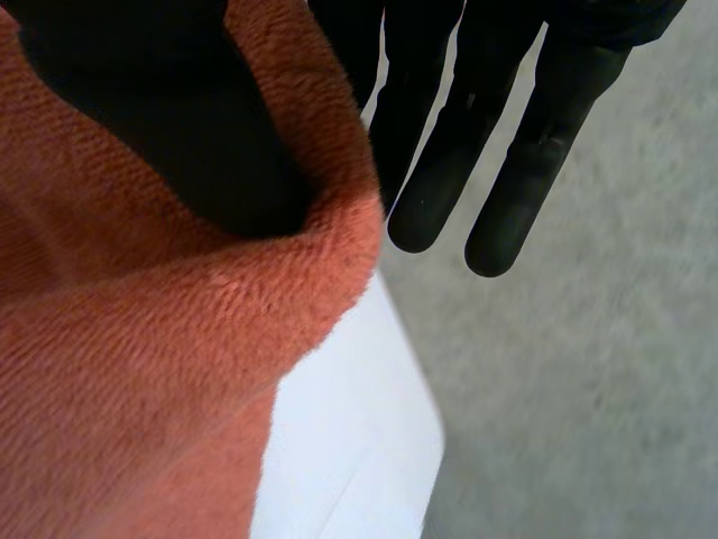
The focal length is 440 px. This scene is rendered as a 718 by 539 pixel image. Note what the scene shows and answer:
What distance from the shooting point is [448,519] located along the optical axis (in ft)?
2.242

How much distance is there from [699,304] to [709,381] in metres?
0.094

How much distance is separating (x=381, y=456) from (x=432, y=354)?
8.04 inches

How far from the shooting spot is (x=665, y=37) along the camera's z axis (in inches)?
17.91

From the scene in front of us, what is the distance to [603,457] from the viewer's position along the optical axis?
576mm

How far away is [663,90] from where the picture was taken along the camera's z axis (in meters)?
0.466

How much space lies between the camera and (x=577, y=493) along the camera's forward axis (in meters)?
0.599

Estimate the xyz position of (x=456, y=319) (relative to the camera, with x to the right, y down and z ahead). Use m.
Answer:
(0.138, 0.073, 0.606)

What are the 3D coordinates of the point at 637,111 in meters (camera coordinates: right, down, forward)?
(0.309, -0.168, 0.478)

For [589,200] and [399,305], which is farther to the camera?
[399,305]

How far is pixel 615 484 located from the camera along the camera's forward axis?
577mm

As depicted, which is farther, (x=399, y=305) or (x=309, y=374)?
(x=399, y=305)

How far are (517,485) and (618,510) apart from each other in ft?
0.418

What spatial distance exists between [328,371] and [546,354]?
0.313 m

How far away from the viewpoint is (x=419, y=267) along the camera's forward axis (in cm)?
60.9

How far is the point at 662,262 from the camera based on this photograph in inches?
19.75

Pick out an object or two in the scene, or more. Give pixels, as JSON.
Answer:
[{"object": "towel", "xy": [135, 371]}]

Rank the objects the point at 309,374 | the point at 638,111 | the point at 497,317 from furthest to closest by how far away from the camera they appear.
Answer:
the point at 497,317
the point at 638,111
the point at 309,374
